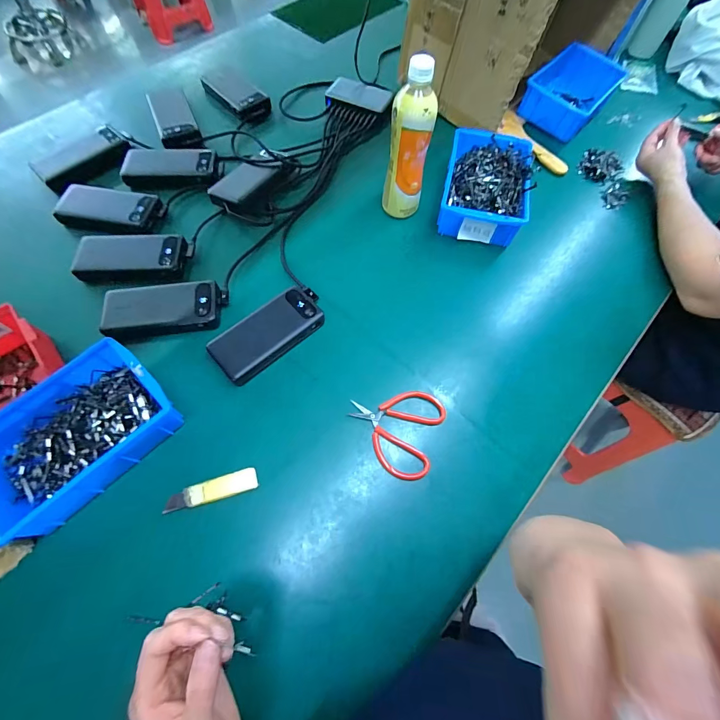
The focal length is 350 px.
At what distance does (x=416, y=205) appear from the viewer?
0.595 metres

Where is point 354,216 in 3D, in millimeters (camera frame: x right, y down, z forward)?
(-10, -253, 625)

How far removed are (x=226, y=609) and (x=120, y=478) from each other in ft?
0.652

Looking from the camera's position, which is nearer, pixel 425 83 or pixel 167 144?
pixel 425 83

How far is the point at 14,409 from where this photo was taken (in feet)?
1.369

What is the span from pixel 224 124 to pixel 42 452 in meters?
0.657

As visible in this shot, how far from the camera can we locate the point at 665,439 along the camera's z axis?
0.832 metres

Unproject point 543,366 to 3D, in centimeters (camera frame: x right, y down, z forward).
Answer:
(27.5, 1.0, 52.9)

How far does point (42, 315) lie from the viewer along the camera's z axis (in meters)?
0.578

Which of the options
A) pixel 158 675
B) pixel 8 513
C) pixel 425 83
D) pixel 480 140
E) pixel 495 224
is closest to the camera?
pixel 158 675

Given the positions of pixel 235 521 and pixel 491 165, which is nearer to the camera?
pixel 235 521

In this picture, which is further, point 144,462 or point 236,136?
point 236,136

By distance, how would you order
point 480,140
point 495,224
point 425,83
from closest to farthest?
point 425,83, point 495,224, point 480,140

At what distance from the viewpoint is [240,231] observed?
2.023 feet

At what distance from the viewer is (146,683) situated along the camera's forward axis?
0.799 ft

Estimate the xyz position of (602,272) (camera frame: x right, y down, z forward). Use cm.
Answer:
(40.3, -14.5, 58.7)

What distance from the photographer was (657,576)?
0.097 m

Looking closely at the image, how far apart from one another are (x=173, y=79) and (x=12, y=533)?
2.860 ft

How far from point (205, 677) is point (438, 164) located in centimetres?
80.8

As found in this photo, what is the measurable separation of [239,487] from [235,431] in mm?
76

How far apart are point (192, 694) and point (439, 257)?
0.589 metres

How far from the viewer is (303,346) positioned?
20.19 inches

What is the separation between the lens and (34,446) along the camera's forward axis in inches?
16.80
